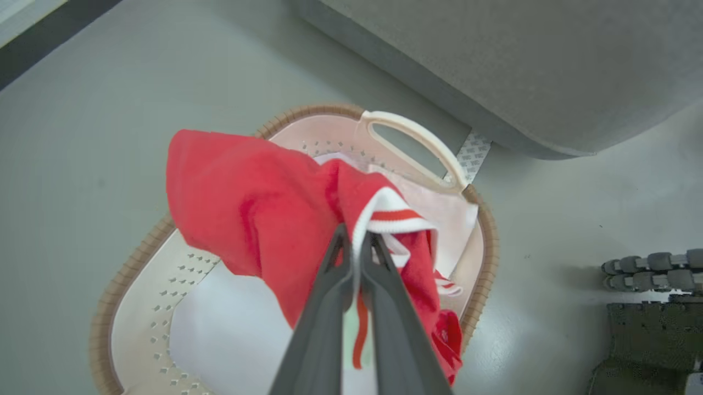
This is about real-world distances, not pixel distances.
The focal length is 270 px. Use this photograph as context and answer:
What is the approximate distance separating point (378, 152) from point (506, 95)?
0.552 ft

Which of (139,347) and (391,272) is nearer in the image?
(391,272)

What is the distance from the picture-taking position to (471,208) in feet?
0.79

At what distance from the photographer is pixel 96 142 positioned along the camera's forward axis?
14.40 inches

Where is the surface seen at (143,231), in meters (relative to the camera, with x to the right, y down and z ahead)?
(-0.272, 0.028, 0.339)

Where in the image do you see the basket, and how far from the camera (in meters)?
(159, 296), 0.218 meters

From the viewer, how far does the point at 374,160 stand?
0.932 feet

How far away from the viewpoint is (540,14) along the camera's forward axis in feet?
0.72

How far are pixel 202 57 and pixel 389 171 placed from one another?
1.270ft

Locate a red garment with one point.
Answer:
[252,219]

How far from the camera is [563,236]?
0.41 m

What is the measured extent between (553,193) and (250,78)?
21.00 inches

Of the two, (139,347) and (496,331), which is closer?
(139,347)

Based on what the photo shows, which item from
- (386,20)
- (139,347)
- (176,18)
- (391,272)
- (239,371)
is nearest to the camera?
(391,272)

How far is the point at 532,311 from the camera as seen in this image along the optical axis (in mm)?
376

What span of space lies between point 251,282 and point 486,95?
34.4 centimetres

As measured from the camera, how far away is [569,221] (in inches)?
16.58

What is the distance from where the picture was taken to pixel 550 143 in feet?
1.04

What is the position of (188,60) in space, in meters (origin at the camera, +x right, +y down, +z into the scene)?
(-0.267, -0.245, 0.423)
